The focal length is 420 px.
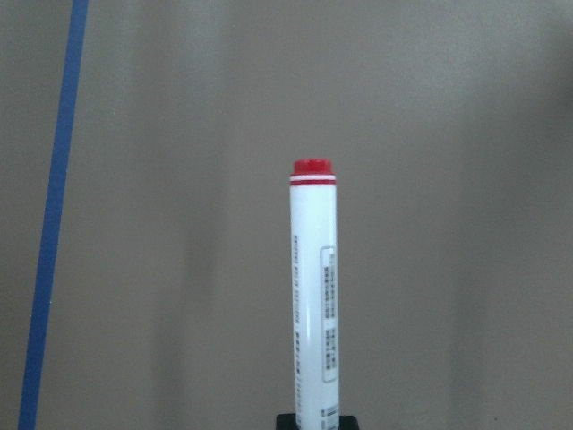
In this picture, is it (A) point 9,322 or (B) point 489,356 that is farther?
(B) point 489,356

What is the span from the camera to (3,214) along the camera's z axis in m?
0.247

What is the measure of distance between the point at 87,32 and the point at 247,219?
0.151 metres

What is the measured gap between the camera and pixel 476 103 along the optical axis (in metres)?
0.272

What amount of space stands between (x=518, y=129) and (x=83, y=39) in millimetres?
283

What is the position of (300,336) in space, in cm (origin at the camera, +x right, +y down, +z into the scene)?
(0.4, 3.6, 12.6)

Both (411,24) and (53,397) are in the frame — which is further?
(411,24)

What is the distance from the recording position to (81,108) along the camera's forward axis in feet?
0.829

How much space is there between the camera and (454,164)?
0.269 metres

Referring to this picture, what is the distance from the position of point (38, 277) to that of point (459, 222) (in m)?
0.263

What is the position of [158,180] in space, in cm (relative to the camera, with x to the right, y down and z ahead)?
(-7.9, -2.2, 25.5)

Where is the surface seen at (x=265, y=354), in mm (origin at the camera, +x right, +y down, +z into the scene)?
(-13, 85, 256)

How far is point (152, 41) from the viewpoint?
0.257 meters

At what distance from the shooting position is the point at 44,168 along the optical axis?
0.250 metres

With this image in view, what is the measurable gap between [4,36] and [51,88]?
4.2 centimetres

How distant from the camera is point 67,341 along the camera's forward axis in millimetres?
247

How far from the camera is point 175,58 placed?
0.258 meters

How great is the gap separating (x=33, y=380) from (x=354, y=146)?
240mm

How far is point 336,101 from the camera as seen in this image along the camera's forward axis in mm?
265

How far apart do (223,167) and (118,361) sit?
13.3 centimetres
